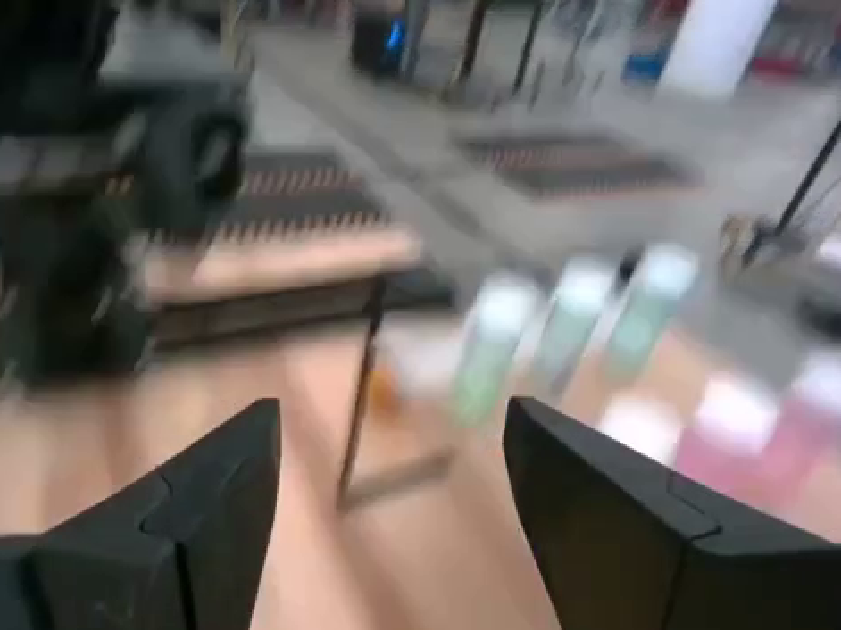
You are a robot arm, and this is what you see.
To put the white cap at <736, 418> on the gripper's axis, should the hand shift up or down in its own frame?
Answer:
Down.
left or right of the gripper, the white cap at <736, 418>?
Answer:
Right.
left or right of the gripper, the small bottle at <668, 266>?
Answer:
Right.
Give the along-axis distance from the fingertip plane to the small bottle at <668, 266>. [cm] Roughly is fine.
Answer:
About 21 cm.
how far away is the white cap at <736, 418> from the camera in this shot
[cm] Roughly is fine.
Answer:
About 22 cm.
